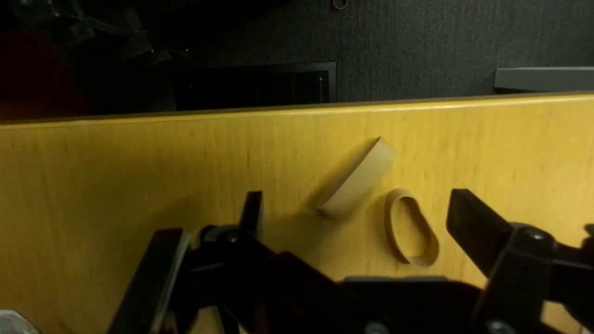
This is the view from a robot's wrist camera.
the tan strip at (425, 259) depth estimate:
22.3 centimeters
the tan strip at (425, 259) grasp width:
2.7 centimeters
